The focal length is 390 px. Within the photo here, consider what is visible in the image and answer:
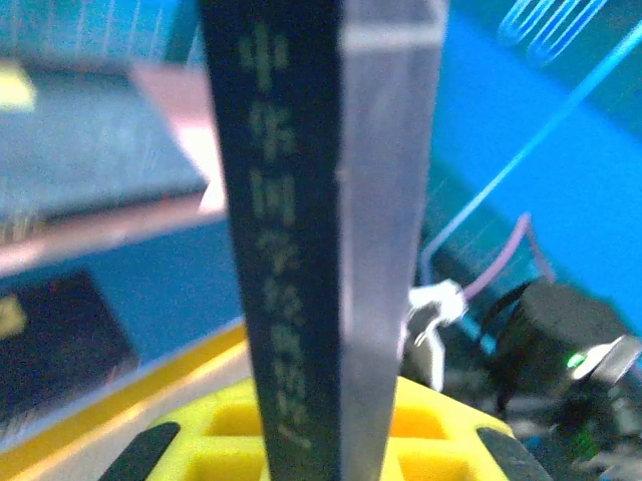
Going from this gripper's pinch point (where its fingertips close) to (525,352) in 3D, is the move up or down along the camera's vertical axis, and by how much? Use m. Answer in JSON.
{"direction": "down", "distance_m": 0.038}

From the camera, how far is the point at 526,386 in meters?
0.255

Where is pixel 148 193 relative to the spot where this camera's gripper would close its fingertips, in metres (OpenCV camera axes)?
(-0.112, -0.064, 0.158)

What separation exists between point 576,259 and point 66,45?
810 mm

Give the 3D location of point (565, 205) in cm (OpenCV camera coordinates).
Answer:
(37.6, -5.3, 59.6)

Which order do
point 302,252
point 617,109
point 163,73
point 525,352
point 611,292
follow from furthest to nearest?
point 611,292 > point 617,109 > point 163,73 > point 525,352 > point 302,252

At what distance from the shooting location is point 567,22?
0.533 meters

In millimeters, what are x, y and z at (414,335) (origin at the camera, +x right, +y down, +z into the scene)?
(61, 62, 254)

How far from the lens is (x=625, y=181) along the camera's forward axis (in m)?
0.546

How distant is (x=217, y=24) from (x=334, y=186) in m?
0.019

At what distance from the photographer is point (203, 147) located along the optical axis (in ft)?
1.133

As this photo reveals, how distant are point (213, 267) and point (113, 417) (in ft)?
0.794

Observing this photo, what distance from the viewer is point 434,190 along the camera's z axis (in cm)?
70.6

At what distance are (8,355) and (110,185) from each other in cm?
25.5

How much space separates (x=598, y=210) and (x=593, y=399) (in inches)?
16.14

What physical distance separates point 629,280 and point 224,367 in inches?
25.54

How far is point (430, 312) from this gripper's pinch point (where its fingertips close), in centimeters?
16.8

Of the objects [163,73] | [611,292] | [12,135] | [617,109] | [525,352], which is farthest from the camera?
[611,292]

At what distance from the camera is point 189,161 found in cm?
28.4

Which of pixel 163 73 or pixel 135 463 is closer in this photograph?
pixel 135 463

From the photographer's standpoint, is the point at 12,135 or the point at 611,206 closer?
the point at 12,135

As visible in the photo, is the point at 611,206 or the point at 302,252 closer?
the point at 302,252

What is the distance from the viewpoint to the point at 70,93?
0.862 ft

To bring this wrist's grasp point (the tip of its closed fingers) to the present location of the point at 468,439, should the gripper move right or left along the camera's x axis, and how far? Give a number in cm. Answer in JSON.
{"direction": "right", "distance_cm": 2.1}

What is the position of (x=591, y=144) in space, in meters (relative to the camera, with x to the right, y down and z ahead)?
(0.389, -0.137, 0.556)

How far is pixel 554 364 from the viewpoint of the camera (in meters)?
0.237

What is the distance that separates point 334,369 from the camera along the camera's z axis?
4.3 cm
